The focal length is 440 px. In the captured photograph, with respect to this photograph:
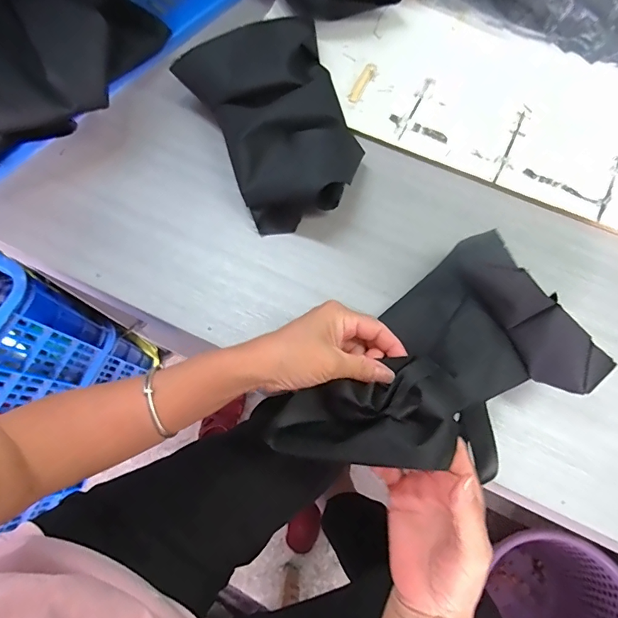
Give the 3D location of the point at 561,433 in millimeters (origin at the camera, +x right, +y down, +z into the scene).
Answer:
(232, 114, 406)

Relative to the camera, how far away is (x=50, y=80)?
0.414 m

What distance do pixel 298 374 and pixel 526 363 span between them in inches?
7.64

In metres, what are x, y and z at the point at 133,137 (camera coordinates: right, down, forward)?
(-0.197, -0.193, 0.485)

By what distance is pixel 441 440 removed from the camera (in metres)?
0.311

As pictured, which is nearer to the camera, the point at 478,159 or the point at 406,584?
the point at 406,584

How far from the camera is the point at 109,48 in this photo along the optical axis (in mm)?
446

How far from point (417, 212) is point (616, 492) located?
1.044ft

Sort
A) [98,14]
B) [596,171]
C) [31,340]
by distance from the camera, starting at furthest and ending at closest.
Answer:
[31,340] > [596,171] > [98,14]

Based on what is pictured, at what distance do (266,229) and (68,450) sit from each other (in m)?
0.269

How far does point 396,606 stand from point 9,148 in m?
0.554

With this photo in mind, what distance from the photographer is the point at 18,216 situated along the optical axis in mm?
469

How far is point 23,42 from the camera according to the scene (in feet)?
1.323

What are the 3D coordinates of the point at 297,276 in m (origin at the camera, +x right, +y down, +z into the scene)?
(-0.012, -0.034, 0.453)

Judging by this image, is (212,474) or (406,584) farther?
(212,474)

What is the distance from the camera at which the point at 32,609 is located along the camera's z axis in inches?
9.70

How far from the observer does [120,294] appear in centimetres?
45.1

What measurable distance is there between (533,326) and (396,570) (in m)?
0.223

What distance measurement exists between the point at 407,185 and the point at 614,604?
0.842m

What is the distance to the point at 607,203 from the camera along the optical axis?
46.7cm

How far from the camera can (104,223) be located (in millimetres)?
457

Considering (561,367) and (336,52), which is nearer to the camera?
(561,367)

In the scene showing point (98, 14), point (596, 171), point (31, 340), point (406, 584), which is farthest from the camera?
point (31, 340)
